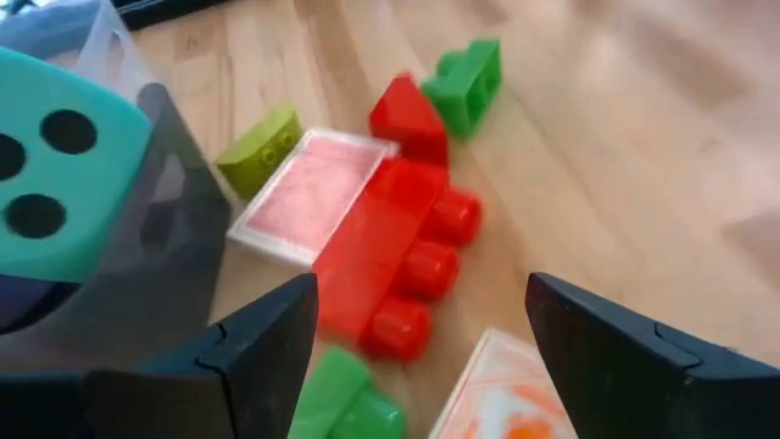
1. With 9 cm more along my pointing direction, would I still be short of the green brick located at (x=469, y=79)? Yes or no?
yes
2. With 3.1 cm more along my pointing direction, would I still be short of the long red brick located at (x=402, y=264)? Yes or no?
yes
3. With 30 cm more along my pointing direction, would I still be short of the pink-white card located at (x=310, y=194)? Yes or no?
no
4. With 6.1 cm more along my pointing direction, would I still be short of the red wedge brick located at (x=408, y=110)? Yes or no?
yes
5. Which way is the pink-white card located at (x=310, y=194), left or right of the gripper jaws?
Left, that's it.
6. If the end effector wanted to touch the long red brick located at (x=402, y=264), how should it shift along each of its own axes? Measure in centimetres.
Using the gripper's own axes, the move from the fingertips to the long red brick located at (x=402, y=264) is 0.6 cm to the left, 2.3 cm down and 6.5 cm forward.
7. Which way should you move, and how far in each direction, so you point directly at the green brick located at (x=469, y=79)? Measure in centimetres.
Shift 3.7 cm to the right and 5.6 cm up.
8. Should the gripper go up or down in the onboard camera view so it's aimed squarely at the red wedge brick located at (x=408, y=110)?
Up, toward the red wedge brick located at (x=408, y=110).
